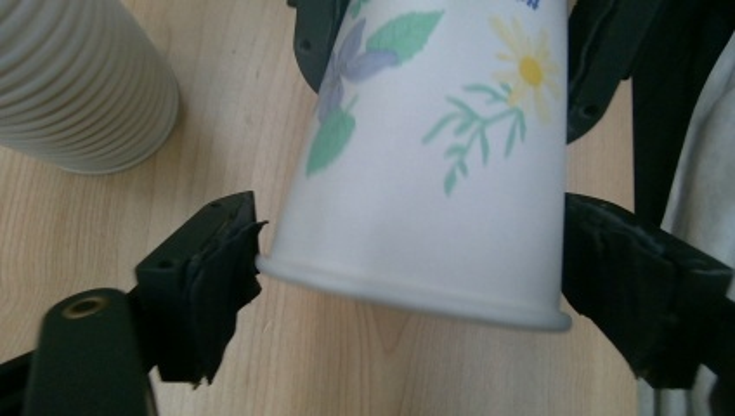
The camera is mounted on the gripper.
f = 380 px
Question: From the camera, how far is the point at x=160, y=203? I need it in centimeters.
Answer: 17.7 cm.

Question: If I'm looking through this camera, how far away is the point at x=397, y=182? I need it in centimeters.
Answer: 6.4 cm.

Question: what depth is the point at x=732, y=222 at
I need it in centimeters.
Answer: 17.5 cm.

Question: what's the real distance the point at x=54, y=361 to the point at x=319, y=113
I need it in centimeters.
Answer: 5.9 cm.

